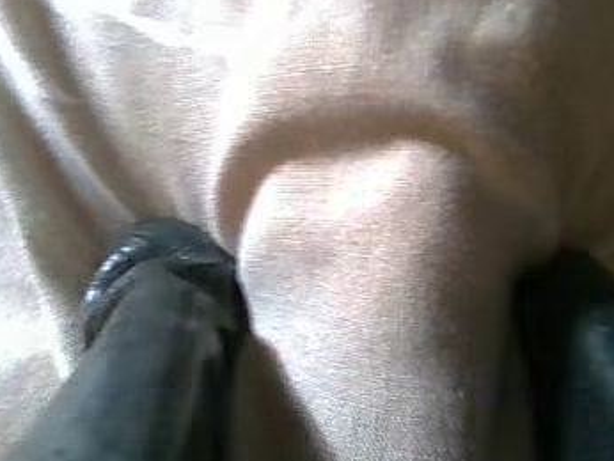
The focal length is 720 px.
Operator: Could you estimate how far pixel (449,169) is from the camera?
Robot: ~0.069 m
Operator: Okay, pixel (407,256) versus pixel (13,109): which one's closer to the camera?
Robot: Pixel (407,256)
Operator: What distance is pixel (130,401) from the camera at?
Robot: ~0.062 m
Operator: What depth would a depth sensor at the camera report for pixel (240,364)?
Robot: ~0.078 m
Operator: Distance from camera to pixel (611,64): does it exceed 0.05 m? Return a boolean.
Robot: True
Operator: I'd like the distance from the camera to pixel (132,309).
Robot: ~0.077 m
